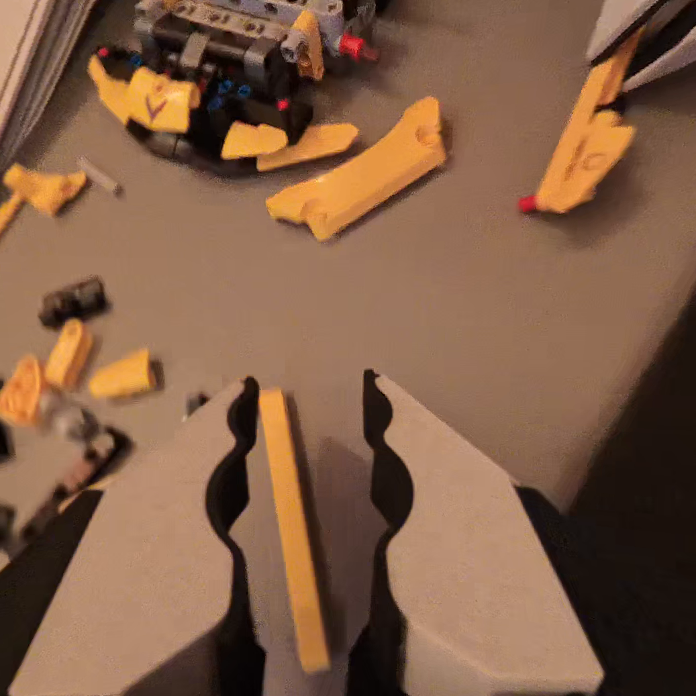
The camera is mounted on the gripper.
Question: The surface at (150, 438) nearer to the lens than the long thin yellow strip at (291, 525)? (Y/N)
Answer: N

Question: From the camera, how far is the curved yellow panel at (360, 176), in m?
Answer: 0.20 metres

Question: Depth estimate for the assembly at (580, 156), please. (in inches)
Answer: 8 inches

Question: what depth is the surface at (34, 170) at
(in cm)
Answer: 24 centimetres

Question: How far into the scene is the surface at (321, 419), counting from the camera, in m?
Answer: 0.18 metres

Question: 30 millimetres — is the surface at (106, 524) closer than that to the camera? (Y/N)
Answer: N

